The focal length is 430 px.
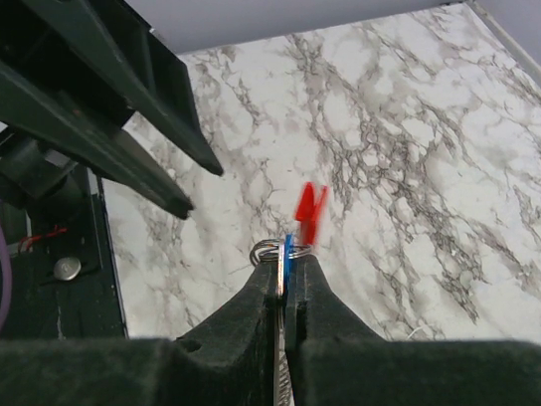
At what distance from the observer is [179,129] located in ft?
0.51

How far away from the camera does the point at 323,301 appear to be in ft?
0.32

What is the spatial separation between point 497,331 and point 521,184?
22.7 cm

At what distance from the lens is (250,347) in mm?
72

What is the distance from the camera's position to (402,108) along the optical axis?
656 millimetres

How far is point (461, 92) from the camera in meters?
0.68

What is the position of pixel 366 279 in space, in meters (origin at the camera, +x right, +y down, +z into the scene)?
(0.116, 0.092, 0.511)

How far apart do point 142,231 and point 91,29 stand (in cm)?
42.1

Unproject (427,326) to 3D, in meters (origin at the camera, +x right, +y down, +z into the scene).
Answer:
(0.181, 0.143, 0.480)

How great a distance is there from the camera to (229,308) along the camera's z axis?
9.7 centimetres

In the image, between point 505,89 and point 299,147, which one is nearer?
point 299,147

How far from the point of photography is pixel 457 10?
2.589 feet

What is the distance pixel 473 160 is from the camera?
23.73 inches

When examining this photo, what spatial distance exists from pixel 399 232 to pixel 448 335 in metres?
0.14

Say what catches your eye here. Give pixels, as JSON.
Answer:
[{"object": "fine silver wire ring", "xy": [265, 254]}]

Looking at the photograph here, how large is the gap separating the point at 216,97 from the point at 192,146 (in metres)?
0.54

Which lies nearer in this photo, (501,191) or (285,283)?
(285,283)

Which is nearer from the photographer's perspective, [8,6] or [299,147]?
[8,6]
